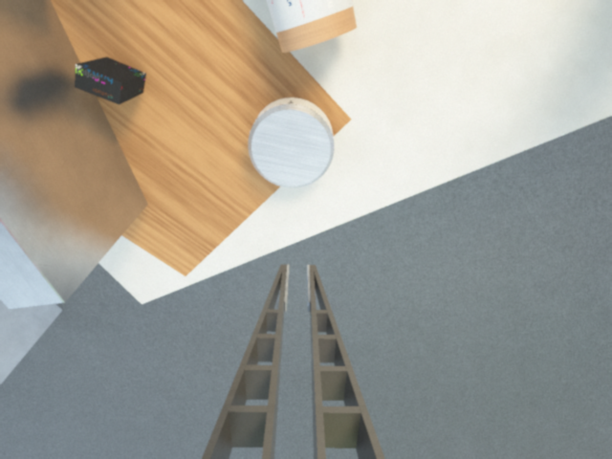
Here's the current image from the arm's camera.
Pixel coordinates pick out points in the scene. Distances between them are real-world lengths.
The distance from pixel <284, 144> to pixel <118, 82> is 14.9 cm.
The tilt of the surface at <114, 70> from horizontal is 90°.
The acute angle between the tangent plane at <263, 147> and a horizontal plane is 0°.
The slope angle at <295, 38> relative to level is 33°.
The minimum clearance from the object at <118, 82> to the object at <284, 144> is 11.1 cm.
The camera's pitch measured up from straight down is 33°.
